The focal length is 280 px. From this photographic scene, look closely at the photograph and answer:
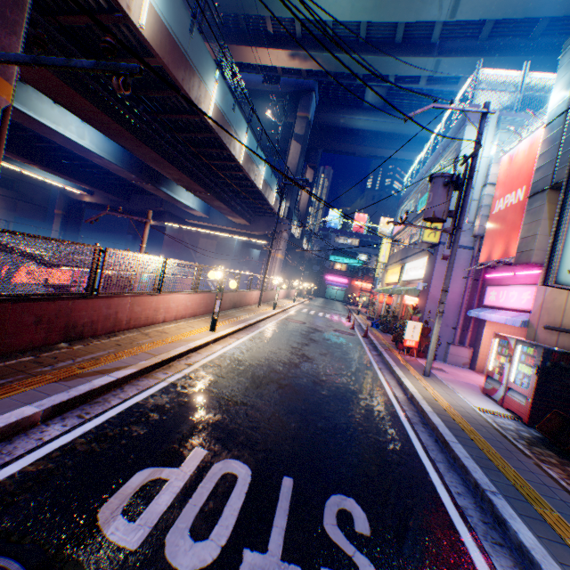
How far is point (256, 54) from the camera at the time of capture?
27.7 m

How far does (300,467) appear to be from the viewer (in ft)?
13.6

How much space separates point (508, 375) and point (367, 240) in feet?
190

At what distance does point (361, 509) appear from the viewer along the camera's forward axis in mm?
3570

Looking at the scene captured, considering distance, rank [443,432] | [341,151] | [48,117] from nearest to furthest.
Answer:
[443,432], [48,117], [341,151]

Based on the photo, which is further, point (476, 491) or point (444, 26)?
point (444, 26)

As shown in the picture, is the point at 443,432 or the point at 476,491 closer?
the point at 476,491

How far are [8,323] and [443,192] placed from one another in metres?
12.2

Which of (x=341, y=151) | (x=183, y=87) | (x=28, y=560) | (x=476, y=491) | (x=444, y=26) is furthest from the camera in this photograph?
(x=341, y=151)

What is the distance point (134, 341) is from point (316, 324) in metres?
13.4

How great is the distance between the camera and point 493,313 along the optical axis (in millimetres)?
11984

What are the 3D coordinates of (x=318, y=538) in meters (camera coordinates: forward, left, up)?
(3.04, -0.36, -2.70)

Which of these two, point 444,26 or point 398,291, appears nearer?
point 398,291

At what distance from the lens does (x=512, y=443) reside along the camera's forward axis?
6008mm

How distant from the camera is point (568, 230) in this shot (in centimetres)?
656

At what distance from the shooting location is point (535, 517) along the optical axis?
3.81 metres

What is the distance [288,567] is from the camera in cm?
266

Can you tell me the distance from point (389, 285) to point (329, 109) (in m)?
25.2

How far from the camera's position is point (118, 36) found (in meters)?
9.95

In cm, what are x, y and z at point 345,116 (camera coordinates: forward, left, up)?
(3678, -776, 2178)

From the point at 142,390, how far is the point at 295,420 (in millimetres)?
2968

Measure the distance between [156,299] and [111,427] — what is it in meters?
5.55

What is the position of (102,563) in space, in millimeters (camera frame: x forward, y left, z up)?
(2381, 1522, -2325)
